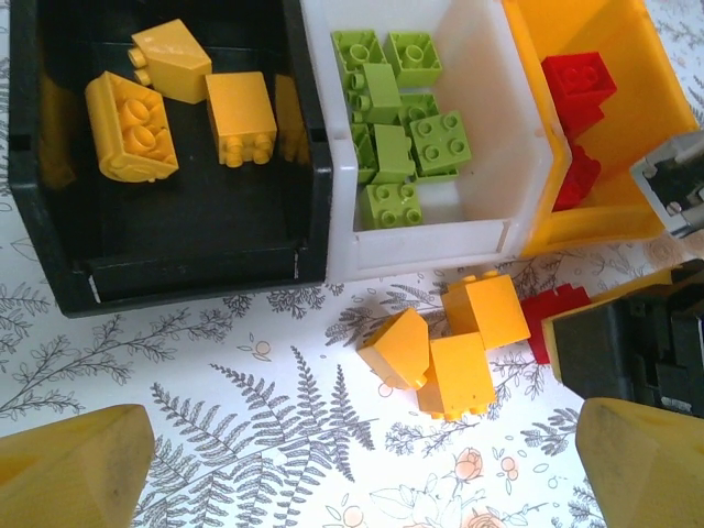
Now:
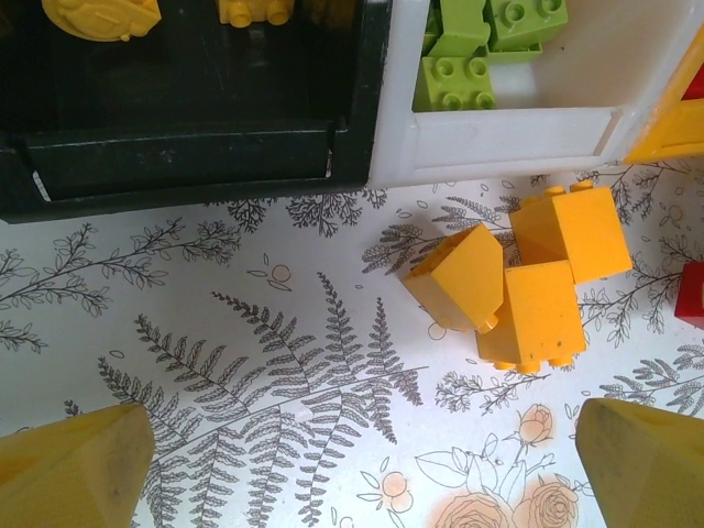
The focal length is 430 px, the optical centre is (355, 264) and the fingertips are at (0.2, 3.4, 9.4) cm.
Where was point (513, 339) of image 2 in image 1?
[438, 393]
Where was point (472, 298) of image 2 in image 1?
[405, 363]
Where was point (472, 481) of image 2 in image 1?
[417, 513]
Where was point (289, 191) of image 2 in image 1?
[269, 288]
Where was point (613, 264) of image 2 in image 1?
[514, 334]
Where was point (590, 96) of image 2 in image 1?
[490, 208]
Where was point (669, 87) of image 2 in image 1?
[539, 206]
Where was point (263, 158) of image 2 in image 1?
[249, 268]
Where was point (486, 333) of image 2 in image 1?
[418, 390]
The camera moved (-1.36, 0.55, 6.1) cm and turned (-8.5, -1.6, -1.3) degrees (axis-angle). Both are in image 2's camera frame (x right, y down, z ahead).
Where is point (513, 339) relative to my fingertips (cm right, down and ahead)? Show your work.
In image 1: (438, 393)
Lens distortion: small
With the camera's turn undone = (438, 393) rotated by (8.5, 1.6, 1.3) degrees = (445, 328)
Disparity in x = 445 − 513 = -68 px
Pixels from centre = 445 − 355 = 90 px
Depth = (focal length × move right − pixels from centre × move ahead) / disparity = (430 × (-1.36) − 90 × 6.1) / (-68) = (-584.8 − 549) / (-68) = -1133.8 / (-68) = 16.7 cm
Right of the camera = (x − centre x) × depth / focal length = (513 − 355) × 16.7 / 430 = 6.1 cm
Down from the camera = (y − centre y) × depth / focal length = (339 − 264) × 16.7 / 430 = 2.9 cm
Offset = (right, down, depth) − fingertips = (6.1, 2.9, 16.7) − (0.2, 3.4, 9.4) = (5.9, -0.5, 7.3) cm
Would closing now pinch that exact spot? no
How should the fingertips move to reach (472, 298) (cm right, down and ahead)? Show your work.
In image 1: (405, 363)
Lens distortion: small
With the camera's turn undone = (405, 363) rotated by (8.5, 1.6, 1.3) degrees = (414, 299)
Disparity in x = 414 − 472 = -58 px
Pixels from centre = 414 − 355 = 59 px
Depth = (focal length × move right − pixels from centre × move ahead) / disparity = (430 × (-1.36) − 59 × 6.1) / (-58) = (-584.8 − 359.9) / (-58) = -944.7 / (-58) = 16.3 cm
Right of the camera = (x − centre x) × depth / focal length = (472 − 355) × 16.3 / 430 = 4.4 cm
Down from the camera = (y − centre y) × depth / focal length = (298 − 264) × 16.3 / 430 = 1.3 cm
Offset = (right, down, depth) − fingertips = (4.4, 1.3, 16.3) − (0.2, 3.4, 9.4) = (4.2, -2.1, 6.9) cm
Would closing now pinch that exact spot? no
